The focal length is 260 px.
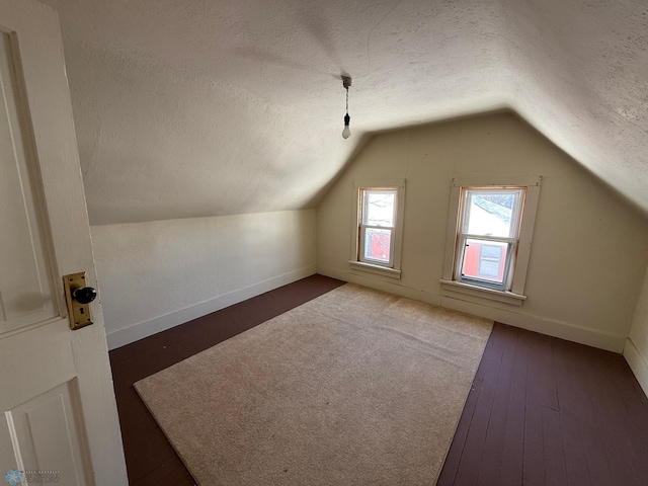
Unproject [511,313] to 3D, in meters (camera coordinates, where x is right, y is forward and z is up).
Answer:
(2.05, 2.86, -0.77)

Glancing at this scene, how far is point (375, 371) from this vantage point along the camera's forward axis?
2.16 meters

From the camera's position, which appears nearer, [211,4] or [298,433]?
[211,4]

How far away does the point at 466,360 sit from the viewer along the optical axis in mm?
2289

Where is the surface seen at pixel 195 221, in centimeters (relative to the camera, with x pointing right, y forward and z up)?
(-145, 296, 25)

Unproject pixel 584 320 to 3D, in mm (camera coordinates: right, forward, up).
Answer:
(2487, 2500, -739)

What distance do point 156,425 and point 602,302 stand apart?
12.2 feet

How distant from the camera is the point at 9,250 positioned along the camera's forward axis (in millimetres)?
764

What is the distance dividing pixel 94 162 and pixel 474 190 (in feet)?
11.3

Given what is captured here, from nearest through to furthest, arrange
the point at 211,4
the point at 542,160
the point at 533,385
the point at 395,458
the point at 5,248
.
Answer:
the point at 5,248
the point at 211,4
the point at 395,458
the point at 533,385
the point at 542,160

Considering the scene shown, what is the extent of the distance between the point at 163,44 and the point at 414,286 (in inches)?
132

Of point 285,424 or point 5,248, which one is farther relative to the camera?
point 285,424

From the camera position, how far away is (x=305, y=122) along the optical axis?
2.46m

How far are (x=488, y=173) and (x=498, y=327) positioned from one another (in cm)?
166

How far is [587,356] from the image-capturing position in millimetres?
2350

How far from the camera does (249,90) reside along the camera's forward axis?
1.83 metres

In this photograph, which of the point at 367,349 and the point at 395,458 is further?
the point at 367,349

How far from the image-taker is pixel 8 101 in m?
0.73

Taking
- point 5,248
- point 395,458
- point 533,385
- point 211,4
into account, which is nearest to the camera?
point 5,248

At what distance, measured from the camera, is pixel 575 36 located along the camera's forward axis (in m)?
0.84

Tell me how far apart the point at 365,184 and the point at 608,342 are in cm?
298

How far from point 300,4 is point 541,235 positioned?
287cm

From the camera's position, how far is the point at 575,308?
252cm
